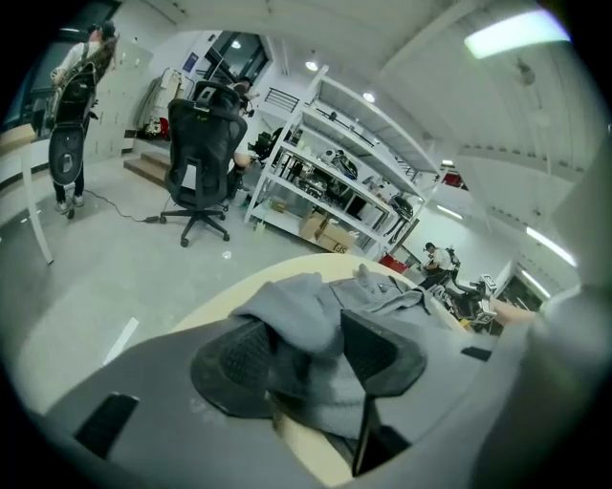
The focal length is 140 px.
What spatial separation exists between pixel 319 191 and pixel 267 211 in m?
0.73

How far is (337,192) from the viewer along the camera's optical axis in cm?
304.2

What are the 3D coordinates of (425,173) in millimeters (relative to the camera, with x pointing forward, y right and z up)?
(1742, 1781, 1083)

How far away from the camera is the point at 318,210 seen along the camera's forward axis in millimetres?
1633

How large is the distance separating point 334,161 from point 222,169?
137.4 cm

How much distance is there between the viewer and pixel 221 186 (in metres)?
0.91

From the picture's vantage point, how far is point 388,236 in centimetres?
182.8

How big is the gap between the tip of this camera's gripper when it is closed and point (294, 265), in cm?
11.4

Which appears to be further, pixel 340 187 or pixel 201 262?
pixel 340 187

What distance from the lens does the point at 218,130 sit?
0.64 m

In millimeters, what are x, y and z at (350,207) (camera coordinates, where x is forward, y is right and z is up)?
(3712, 1100, 957)

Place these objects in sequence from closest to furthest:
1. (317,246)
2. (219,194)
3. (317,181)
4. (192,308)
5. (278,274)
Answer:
1. (278,274)
2. (192,308)
3. (219,194)
4. (317,181)
5. (317,246)

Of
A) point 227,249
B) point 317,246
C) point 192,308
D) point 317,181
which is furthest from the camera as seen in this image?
point 317,246

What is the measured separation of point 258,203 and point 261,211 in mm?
178

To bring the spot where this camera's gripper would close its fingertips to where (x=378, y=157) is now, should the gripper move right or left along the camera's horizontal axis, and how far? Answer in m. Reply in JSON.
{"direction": "right", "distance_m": 0.763}

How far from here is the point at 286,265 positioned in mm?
210

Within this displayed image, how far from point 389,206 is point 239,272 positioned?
1797mm

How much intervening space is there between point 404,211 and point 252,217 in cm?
197.9

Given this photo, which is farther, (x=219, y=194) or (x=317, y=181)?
(x=317, y=181)

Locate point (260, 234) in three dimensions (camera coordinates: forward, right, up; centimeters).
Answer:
(162.6, -56.4, 10.5)

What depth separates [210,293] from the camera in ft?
2.59

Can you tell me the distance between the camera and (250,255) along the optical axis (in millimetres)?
1267

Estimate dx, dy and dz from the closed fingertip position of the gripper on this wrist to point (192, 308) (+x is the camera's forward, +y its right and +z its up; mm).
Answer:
(542, -672, -316)

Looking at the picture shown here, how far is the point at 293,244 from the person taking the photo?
1797 millimetres

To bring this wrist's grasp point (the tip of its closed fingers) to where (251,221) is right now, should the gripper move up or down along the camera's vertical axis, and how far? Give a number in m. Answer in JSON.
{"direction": "up", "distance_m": 0.338}

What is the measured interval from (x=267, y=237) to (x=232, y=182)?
73.0cm

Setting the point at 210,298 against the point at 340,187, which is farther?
the point at 340,187
